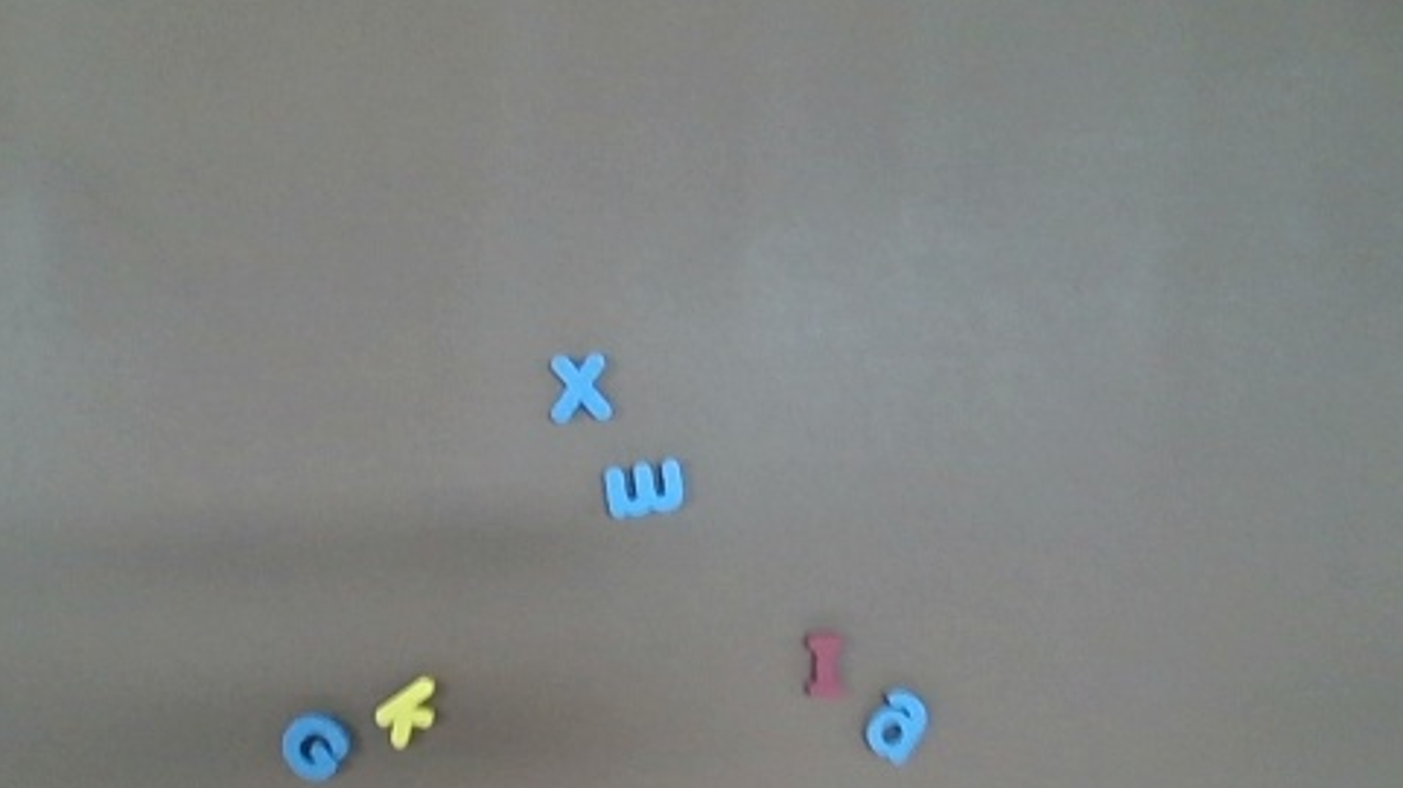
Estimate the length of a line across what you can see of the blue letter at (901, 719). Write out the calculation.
Physical size ~ 3.5 cm
Edge pixels: (878, 755), (917, 697)
Size in the image = sqrt((917 - 878)**2 + (755 - 697)**2) = 70 px
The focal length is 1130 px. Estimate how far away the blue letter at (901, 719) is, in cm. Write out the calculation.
Depth = focal length * physical size / size in the image = 1130 * 3.5 / 70 = 56.5 cm
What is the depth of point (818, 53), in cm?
52.9
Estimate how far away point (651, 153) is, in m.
0.537
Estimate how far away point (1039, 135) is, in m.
0.530
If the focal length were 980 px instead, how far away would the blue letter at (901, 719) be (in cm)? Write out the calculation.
Depth = focal length * physical size / size in the image = 980 * 3.5 / 70 = 49.0 cm
